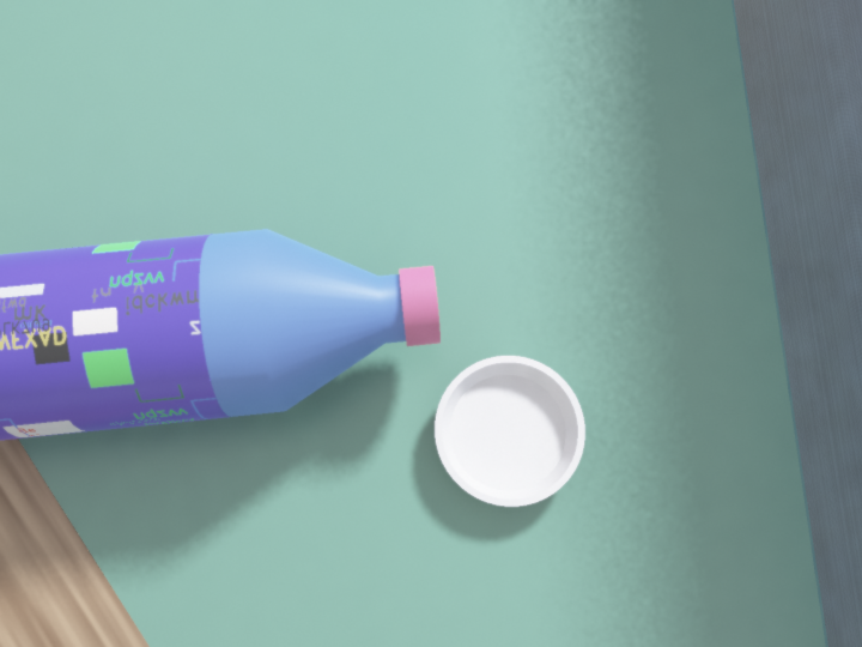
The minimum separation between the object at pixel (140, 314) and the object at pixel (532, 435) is 2 cm.
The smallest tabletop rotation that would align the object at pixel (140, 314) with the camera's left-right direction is 6 deg.
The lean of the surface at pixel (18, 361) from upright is 68 deg.
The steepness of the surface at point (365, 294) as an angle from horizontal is 30 deg.
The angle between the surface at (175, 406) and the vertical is 24 deg.
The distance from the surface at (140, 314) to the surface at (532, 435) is 16 cm.
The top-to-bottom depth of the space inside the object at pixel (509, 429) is 1 cm.
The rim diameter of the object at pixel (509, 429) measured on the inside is 5 cm.
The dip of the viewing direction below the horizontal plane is 76 deg.
